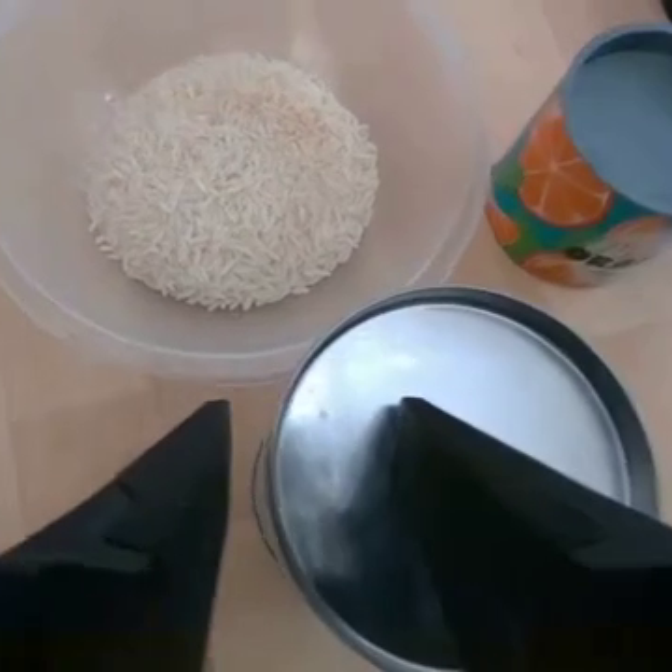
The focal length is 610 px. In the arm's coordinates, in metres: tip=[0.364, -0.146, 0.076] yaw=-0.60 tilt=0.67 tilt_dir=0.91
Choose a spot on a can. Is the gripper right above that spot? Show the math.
Can: pixel (646, 152)
Where the gripper would land: (319, 442)
Offset right in the image: about 0.101 m
Offset up in the image: about 0.087 m
Image right, in the arm's axes = (cos(yaw), sin(yaw)) = (cos(-0.60), sin(-0.60)) = (0.825, -0.565)
Image up, in the arm's axes = (-sin(yaw), cos(yaw)) = (0.565, 0.825)
Move = offset right * image right + offset up * image up = 0.101 * (0.825, -0.565) + 0.087 * (0.565, 0.825) = (0.132, 0.015) m
Target = tip + move = (0.364, -0.146) + (0.132, 0.015) = (0.496, -0.131) m
Distance to move = sqrt(0.132^2 + 0.015^2) = 0.133 m
Lined up (within 0.02 m)? 0.133 >= 0.02, so no
